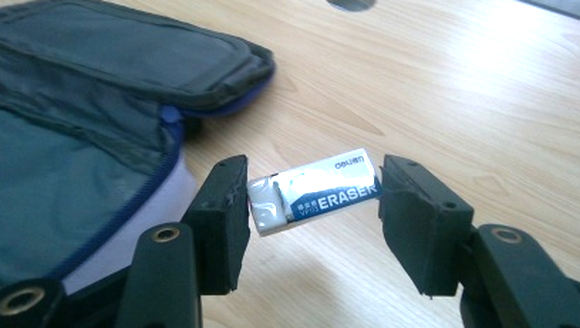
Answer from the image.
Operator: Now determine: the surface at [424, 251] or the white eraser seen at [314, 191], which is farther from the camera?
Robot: The white eraser seen at [314, 191].
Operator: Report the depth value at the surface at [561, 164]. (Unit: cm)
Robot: About 20.2 centimetres.
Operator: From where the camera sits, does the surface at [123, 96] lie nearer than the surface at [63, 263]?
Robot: No.
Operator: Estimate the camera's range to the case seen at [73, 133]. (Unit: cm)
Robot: About 20.4 centimetres.
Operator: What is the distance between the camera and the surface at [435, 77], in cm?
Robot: About 24.2 centimetres.
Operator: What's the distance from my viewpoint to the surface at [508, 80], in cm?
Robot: About 24.0 centimetres.
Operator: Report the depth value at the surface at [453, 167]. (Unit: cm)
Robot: About 20.1 centimetres.
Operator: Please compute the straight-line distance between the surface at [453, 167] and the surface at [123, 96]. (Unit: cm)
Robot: About 21.2 centimetres.
